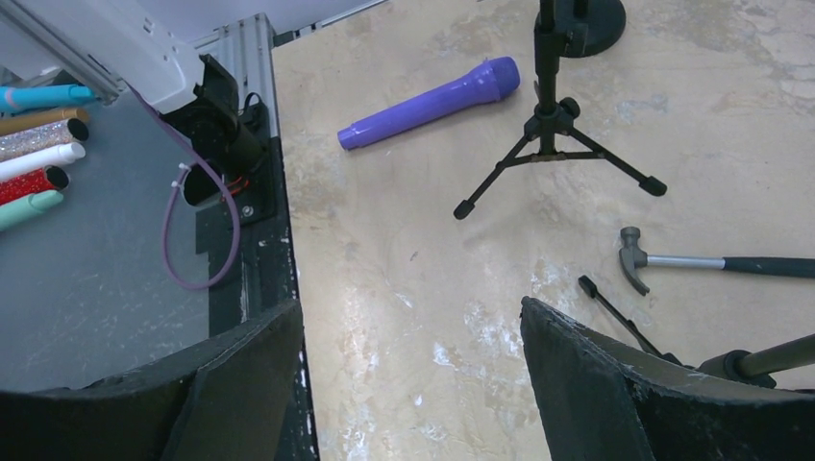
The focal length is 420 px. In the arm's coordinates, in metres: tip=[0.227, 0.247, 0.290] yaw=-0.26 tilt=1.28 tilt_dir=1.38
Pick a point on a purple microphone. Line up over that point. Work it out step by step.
Purple microphone: pixel (487, 84)
Going straight down, the gripper lands at: (482, 392)
Gap right in the image ≈ 0.036 m
Gap up in the image ≈ 0.335 m
Image right, in the arm's axes = (cos(yaw), sin(yaw)) = (cos(-0.26), sin(-0.26)) = (0.966, -0.257)
Image up, in the arm's axes = (-sin(yaw), cos(yaw)) = (0.257, 0.966)
Move = gap right · image right + gap up · image up = 0.036 · (0.966, -0.257) + 0.335 · (0.257, 0.966) = (0.121, 0.314) m
New position = tip + move = (0.227, 0.247) + (0.121, 0.314) = (0.348, 0.561) m
Length of the move = √(0.121² + 0.314²) = 0.337 m
Lined up to begin with (within 0.02 m)? 0.337 ≥ 0.02, so no
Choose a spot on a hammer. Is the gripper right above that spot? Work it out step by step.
Hammer: pixel (765, 266)
Going straight down, the gripper lands at: (482, 392)
Gap right in the image ≈ 0.257 m
Gap up in the image ≈ 0.093 m
Image right, in the arm's axes = (cos(yaw), sin(yaw)) = (cos(-0.26), sin(-0.26)) = (0.966, -0.257)
Image up, in the arm's axes = (-sin(yaw), cos(yaw)) = (0.257, 0.966)
Move = gap right · image right + gap up · image up = 0.257 · (0.966, -0.257) + 0.093 · (0.257, 0.966) = (0.272, 0.024) m
New position = tip + move = (0.227, 0.247) + (0.272, 0.024) = (0.499, 0.271) m
Length of the move = √(0.272² + 0.024²) = 0.273 m
Lined up (within 0.02 m)? 0.273 ≥ 0.02, so no
